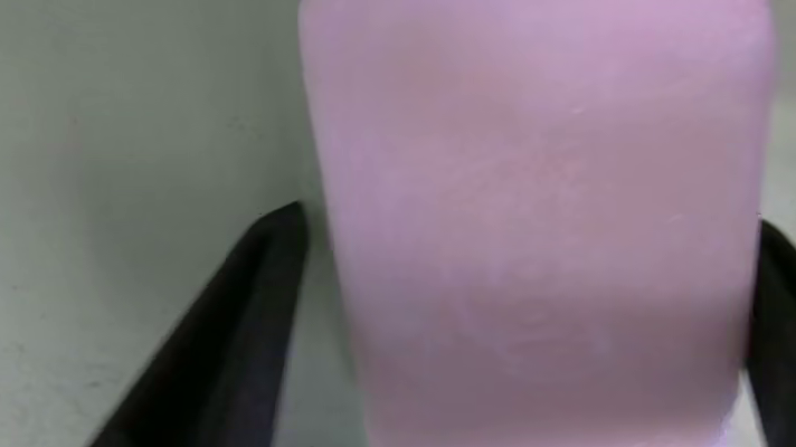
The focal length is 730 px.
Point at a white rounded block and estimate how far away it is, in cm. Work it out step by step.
Pixel: (541, 215)
Endpoints: (332, 243), (759, 201)
Apparent size = √((759 - 332)² + (243 - 201)²) = 429 px
True size ≈ 5.7 cm
Depth = focal length · true size / apparent size = 730 · 5.7 / 429 = 9.7 cm
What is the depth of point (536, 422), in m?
0.109
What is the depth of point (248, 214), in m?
0.124
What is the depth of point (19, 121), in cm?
11.6
